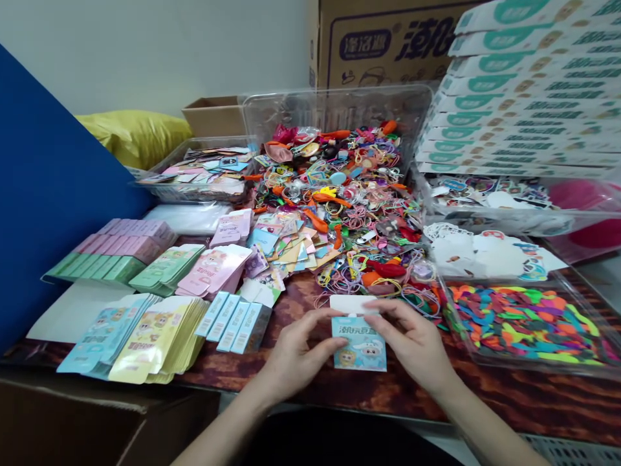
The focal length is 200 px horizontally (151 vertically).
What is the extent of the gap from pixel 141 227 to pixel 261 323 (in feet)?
1.353

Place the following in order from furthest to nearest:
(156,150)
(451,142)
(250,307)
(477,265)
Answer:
(156,150) → (451,142) → (477,265) → (250,307)

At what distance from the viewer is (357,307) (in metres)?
0.292

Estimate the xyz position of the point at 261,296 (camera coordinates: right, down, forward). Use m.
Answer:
(-0.102, 0.173, 0.413)

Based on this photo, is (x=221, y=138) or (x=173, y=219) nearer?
(x=173, y=219)

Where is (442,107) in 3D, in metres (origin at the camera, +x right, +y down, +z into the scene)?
(0.257, -0.330, 0.430)

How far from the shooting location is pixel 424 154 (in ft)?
1.689

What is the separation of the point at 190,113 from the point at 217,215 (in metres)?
0.566

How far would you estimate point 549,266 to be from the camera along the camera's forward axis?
17.33 inches

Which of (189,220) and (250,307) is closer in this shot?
(250,307)

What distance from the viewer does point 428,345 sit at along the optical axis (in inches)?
9.51

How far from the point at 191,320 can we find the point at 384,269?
1.203ft

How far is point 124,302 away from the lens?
0.361m

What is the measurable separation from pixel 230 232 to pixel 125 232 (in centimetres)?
25.2

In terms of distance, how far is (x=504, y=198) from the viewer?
539mm

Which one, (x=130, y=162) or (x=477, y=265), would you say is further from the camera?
(x=130, y=162)

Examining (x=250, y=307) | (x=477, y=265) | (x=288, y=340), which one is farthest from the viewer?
(x=477, y=265)

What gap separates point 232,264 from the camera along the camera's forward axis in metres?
0.408

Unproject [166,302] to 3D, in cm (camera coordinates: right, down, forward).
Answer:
(-26.9, 17.2, 35.4)

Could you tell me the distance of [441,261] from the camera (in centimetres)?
43.7

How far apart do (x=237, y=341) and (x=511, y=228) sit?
648 mm

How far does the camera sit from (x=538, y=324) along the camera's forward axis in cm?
36.6

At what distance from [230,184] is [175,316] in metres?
0.463
